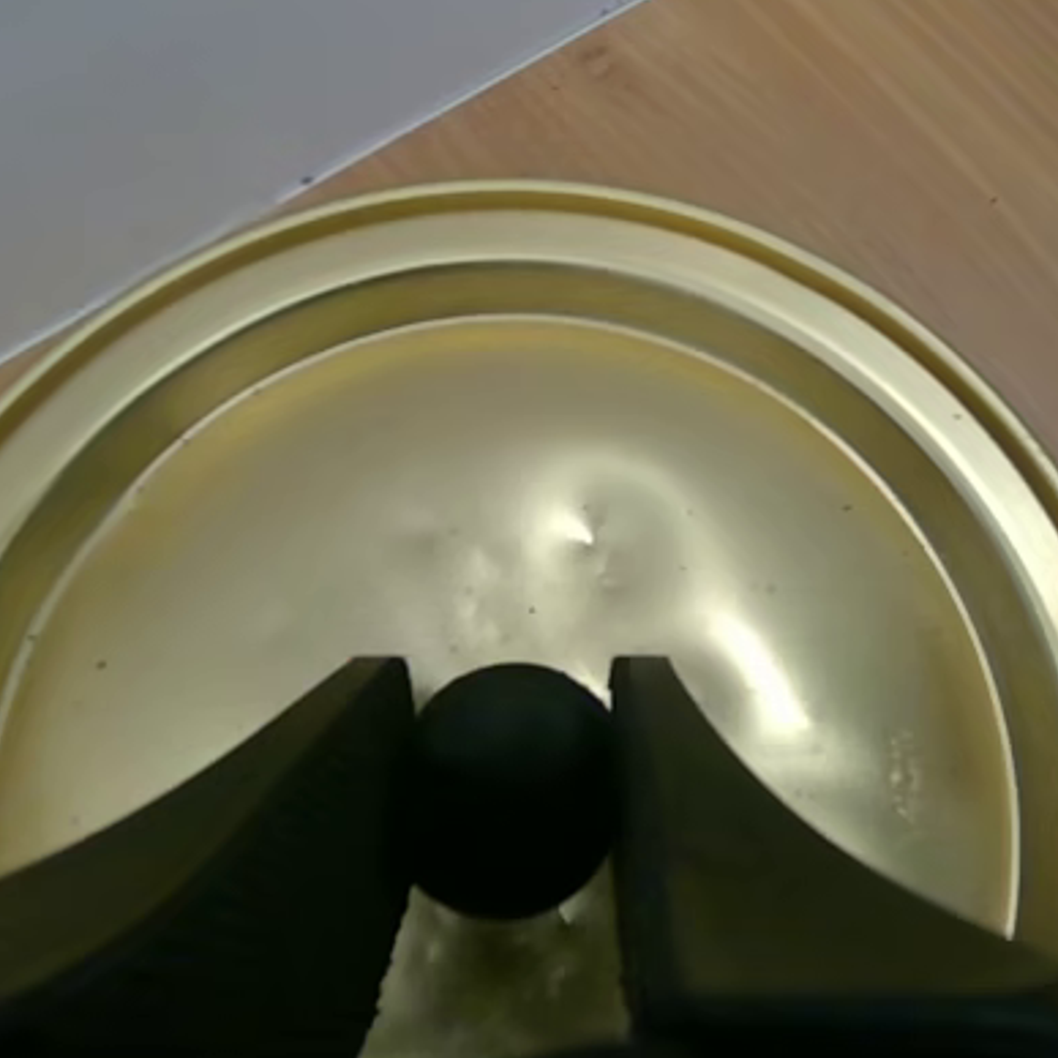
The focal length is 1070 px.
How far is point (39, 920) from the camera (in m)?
0.065
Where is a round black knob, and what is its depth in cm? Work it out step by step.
Pixel: (514, 740)
Edges: (512, 663), (512, 917)
Size in pixels = 917 - 663 = 254 px
True size ≈ 2.7 cm
Distance = focal length × true size / size in pixels = 1070 × 2.7 / 254 = 11.4 cm
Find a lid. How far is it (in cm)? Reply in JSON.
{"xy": [448, 426], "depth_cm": 14.5}
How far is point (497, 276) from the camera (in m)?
0.146
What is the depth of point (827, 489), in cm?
14.5
